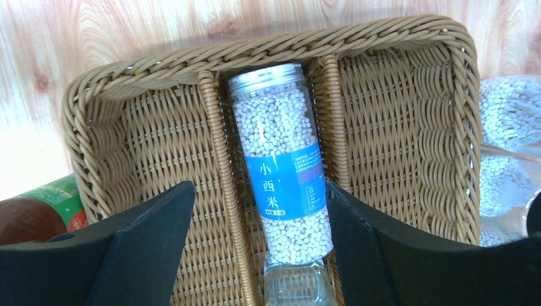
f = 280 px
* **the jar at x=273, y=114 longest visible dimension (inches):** 6
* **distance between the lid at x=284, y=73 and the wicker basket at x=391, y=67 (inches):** 4
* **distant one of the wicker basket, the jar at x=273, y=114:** wicker basket
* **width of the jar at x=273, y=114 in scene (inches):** 2
